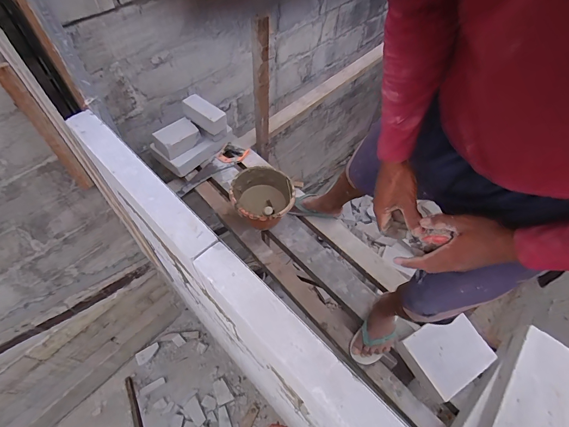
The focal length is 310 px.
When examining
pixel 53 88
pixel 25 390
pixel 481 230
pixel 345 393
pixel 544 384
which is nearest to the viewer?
pixel 481 230

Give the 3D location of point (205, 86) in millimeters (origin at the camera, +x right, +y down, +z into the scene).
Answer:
(-400, -646, 1586)

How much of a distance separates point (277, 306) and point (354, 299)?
660mm

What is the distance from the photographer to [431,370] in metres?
1.004

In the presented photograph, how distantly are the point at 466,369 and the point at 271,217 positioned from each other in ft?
2.644

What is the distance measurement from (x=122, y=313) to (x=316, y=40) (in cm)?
234.7

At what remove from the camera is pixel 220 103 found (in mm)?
1742

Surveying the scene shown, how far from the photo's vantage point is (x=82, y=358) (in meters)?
2.238

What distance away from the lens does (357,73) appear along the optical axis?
2.080 metres

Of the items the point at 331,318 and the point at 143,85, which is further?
the point at 143,85

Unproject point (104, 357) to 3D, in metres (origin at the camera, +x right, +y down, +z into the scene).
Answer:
(-1.391, 1.109, 2.414)

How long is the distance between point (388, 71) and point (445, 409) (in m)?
1.023

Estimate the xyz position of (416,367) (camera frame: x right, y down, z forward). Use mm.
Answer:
(447, 520, 1052)

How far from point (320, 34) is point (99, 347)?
2.727 m

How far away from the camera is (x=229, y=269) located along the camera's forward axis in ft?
2.081

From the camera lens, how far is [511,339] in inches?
40.88

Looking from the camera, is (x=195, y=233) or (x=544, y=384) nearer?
(x=195, y=233)

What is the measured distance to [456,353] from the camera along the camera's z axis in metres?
1.032

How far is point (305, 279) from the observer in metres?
1.224

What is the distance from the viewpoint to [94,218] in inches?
61.44

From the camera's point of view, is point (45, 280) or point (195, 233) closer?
point (195, 233)

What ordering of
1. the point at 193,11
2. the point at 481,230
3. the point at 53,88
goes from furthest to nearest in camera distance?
the point at 193,11, the point at 53,88, the point at 481,230

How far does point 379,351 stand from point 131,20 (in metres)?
1.490
